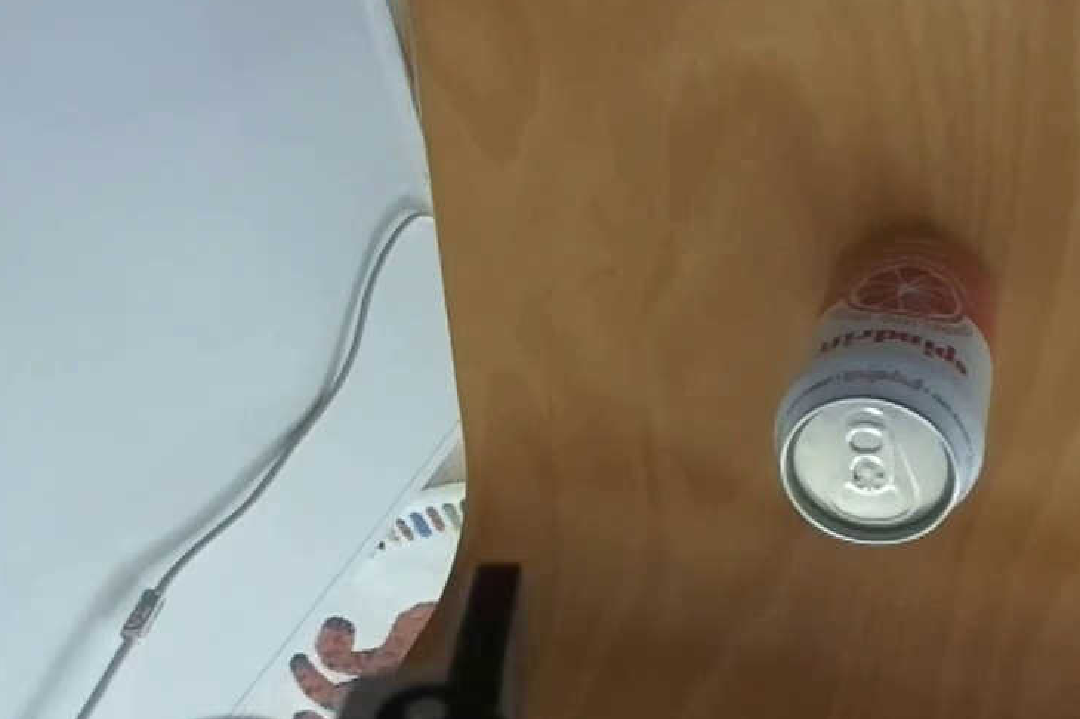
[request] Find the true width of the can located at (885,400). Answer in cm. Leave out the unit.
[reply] 5.8
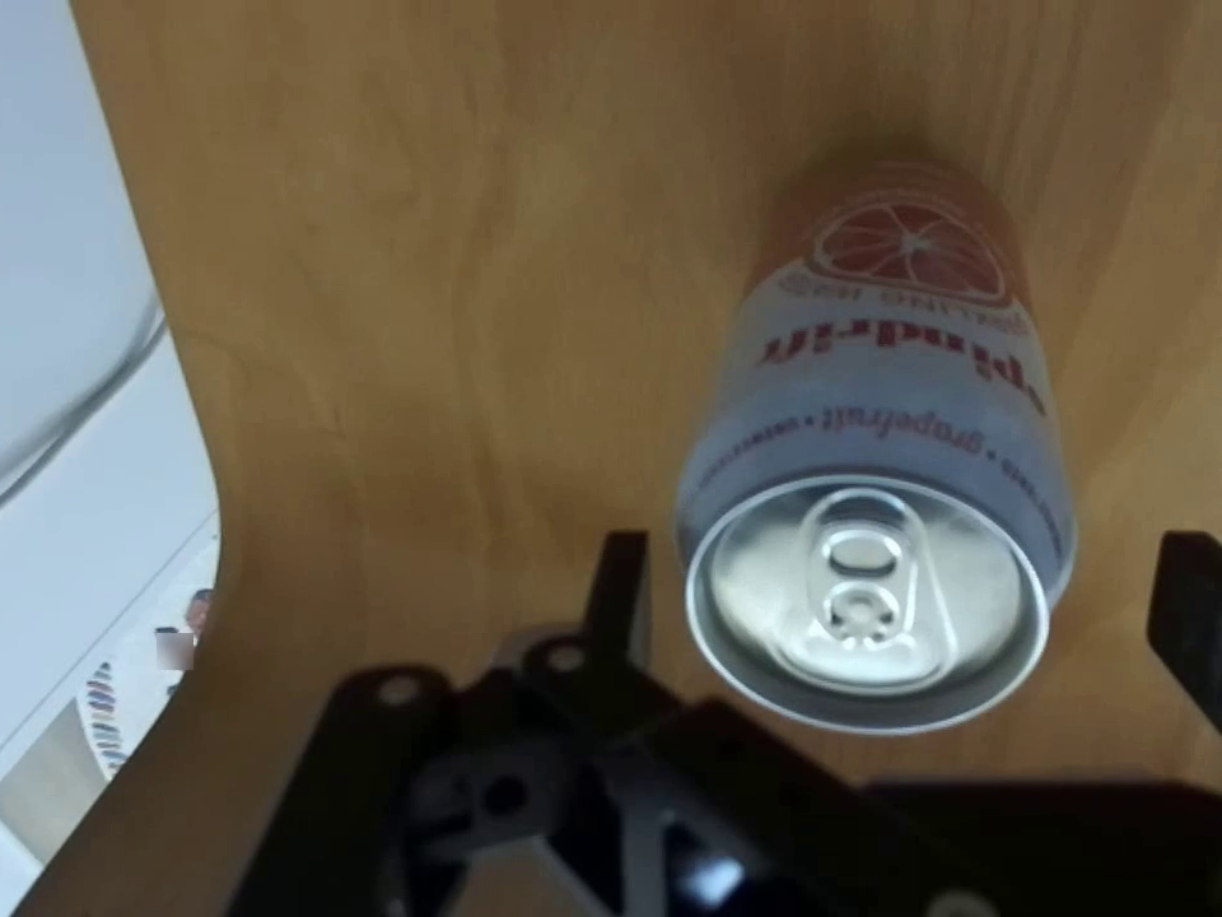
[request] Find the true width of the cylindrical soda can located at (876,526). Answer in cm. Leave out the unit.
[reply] 6.4
